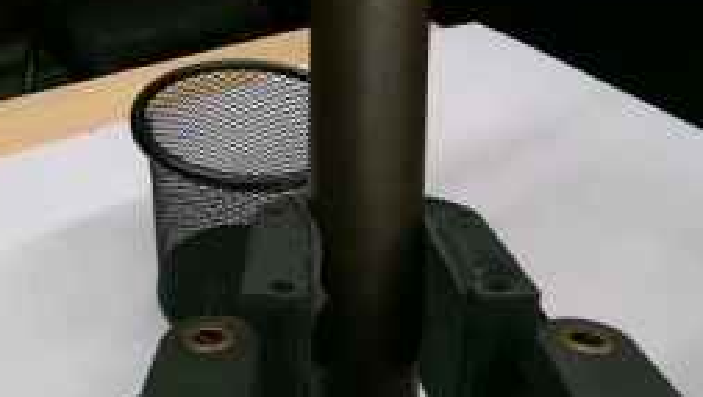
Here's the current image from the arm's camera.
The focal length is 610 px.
| additional distance the spot at (490, 70) beyond the spot at (190, 256) (centimeters) | 29.9 |
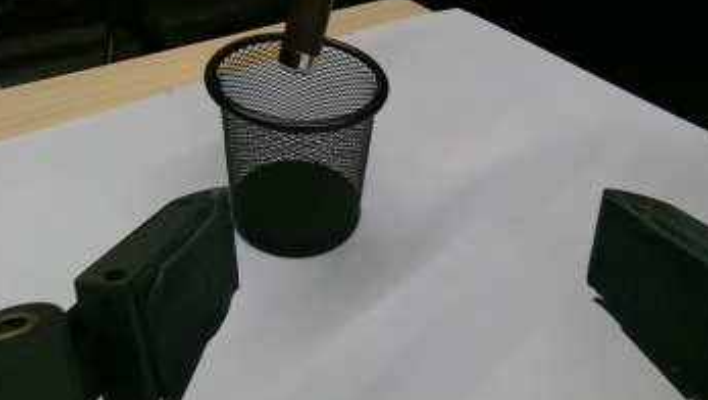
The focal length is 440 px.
| additional distance the spot at (221, 141) beyond the spot at (584, 388) (centimeters) | 11.3 |
